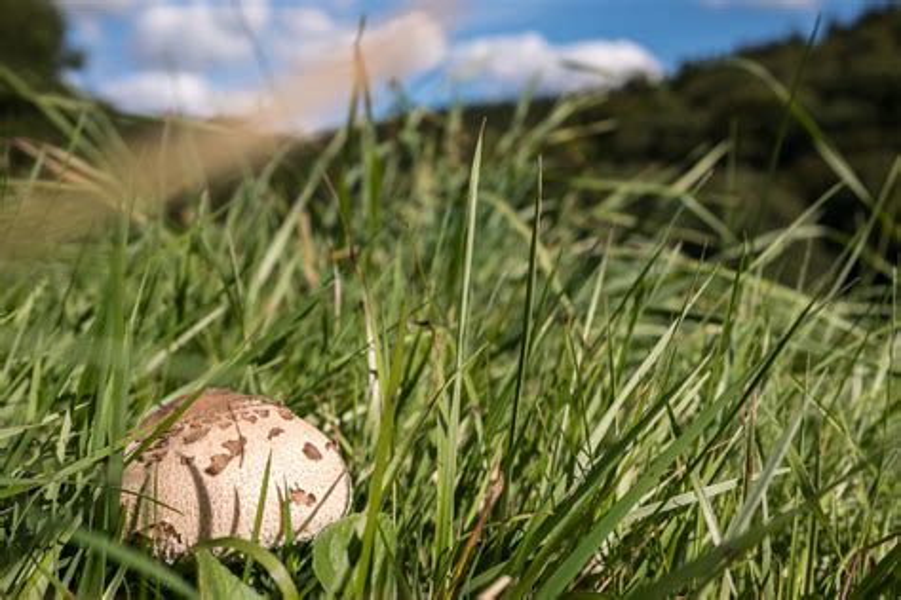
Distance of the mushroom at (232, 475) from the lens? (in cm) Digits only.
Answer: 54.3
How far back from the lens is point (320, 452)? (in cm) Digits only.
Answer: 55.5
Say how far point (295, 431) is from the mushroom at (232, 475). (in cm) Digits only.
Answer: 2.9
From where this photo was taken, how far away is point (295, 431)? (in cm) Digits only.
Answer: 55.6
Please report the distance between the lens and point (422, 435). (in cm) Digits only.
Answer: 62.0
